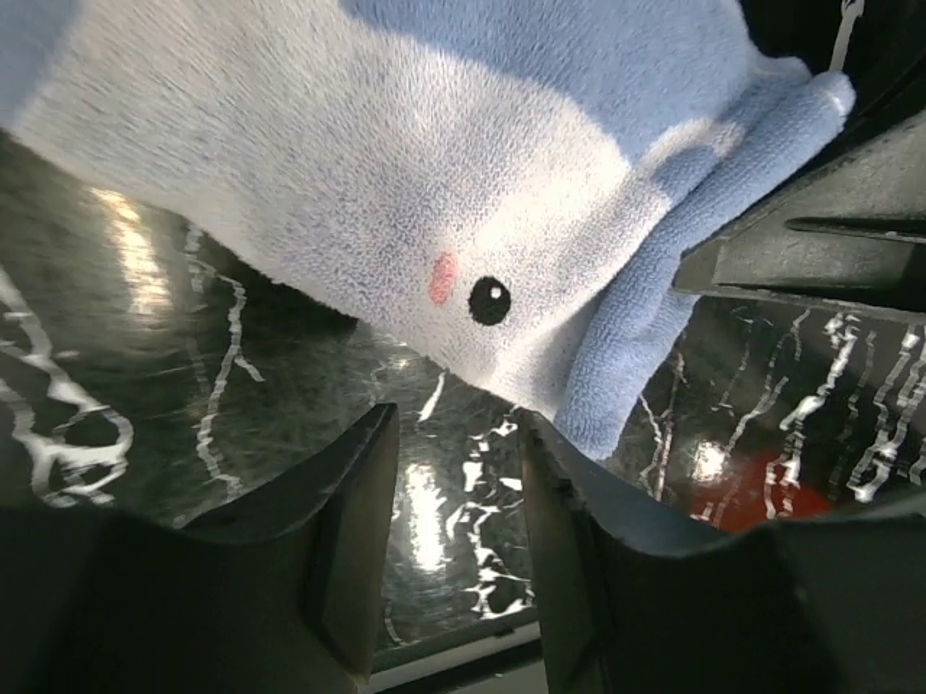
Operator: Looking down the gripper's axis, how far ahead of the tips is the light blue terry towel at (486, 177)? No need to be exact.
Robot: 3 cm more.
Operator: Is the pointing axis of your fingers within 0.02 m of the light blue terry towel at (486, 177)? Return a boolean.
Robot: false
